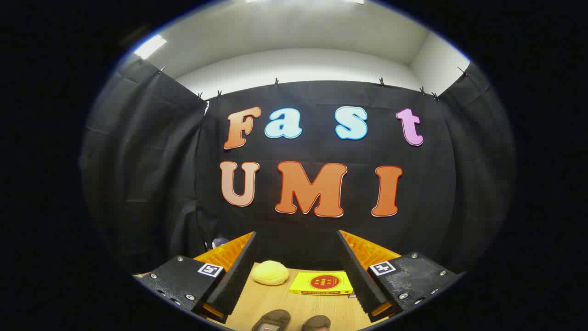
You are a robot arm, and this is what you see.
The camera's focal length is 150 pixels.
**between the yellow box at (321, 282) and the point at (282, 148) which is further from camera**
The point at (282, 148) is more distant.

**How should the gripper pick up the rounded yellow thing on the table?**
Close the jaws gently around its sides so it doesn't get squashed if it's soft.

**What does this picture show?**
A fisheye view past a gripper's two jaws shows a wooden surface with a few objects on it, in front of a black curtain with colourful letters.

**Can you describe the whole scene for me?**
Black curtains hang around a wooden surface, with large colourful letters fixed to the one at the back. A rounded yellow item and a flat yellow item with a red design lie on the surface, and two dark gripper jaws with orange parts reach in from the sides. The tips of what look like a pair of shoes show at the bottom edge.

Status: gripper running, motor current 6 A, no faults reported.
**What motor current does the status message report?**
The reported motor current is 6 A.

